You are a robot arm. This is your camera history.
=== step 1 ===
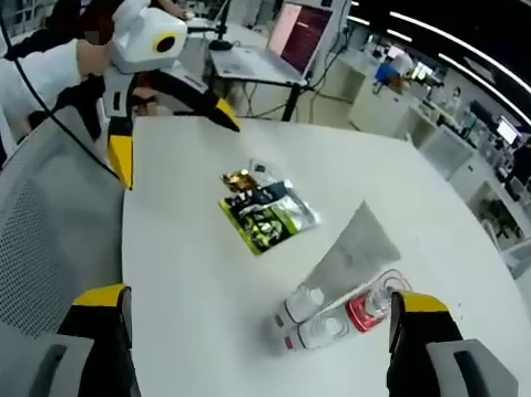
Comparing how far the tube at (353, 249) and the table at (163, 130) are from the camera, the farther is the table.
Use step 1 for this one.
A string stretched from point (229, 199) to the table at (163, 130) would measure 26.0 cm.
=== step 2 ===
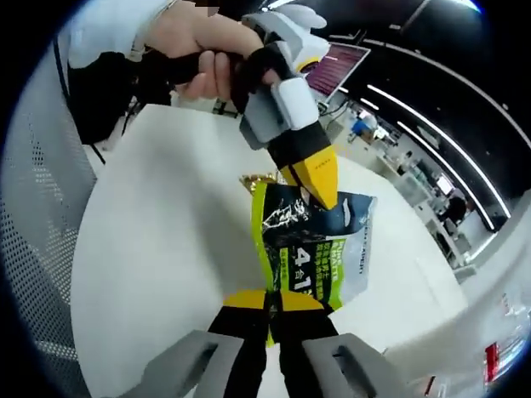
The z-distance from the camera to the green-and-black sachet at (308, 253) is 12.6 cm.
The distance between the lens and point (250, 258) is 15.2 cm.
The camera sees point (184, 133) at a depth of 25.7 cm.
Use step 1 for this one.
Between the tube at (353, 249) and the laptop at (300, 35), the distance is 69.3 cm.
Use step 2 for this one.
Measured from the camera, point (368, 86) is 376.5 cm away.
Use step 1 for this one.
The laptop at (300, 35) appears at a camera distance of 60.8 cm.
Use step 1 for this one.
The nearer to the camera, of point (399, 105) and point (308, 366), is point (308, 366).
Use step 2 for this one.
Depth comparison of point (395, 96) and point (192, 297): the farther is point (395, 96).
